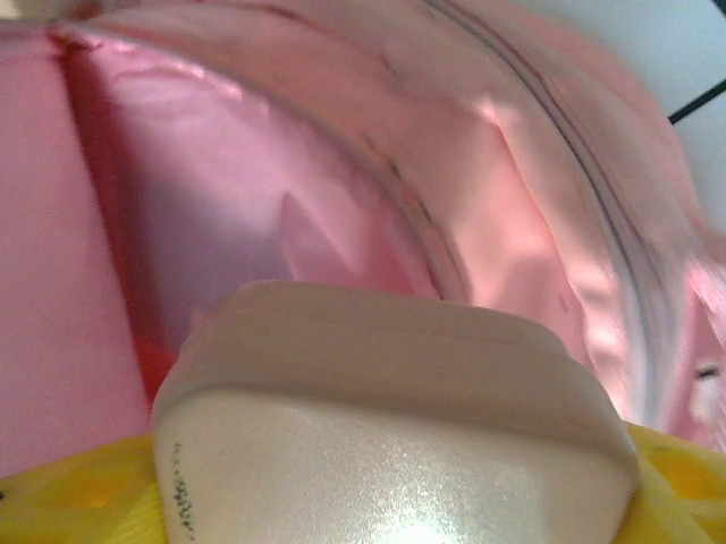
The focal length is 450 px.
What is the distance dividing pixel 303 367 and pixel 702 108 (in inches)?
7.65

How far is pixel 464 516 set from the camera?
6.3 centimetres

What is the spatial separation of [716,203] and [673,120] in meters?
0.04

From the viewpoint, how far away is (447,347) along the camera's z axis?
0.226 feet

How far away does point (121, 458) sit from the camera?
2.87 inches

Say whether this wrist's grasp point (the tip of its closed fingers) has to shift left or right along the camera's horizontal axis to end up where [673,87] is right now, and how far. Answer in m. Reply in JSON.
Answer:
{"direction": "right", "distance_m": 0.121}

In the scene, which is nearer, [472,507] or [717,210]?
[472,507]

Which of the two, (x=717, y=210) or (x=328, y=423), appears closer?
(x=328, y=423)

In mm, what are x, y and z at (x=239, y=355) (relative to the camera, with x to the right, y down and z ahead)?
(-17, 11, 63)

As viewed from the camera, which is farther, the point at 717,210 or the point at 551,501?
the point at 717,210

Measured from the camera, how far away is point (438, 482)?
6.1cm

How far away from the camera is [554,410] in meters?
0.06

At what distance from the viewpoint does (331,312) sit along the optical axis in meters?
0.07

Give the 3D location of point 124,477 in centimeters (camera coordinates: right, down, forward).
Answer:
(-3.7, 3.1, 6.9)

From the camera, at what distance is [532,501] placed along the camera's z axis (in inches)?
2.41

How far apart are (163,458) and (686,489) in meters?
0.07

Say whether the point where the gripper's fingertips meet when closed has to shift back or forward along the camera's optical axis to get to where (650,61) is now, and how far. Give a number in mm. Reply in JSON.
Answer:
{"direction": "forward", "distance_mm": 84}

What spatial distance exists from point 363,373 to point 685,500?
4.6cm

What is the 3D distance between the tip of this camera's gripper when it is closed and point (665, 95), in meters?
0.18

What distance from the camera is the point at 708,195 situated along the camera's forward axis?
0.582 feet

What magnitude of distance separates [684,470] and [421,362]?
4.2cm

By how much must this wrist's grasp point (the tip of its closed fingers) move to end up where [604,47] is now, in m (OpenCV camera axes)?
(0.098, -0.130, 0.091)

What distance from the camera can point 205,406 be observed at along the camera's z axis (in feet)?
0.20

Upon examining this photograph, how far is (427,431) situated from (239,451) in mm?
26

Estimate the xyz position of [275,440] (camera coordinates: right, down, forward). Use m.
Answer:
(-0.012, 0.022, 0.061)
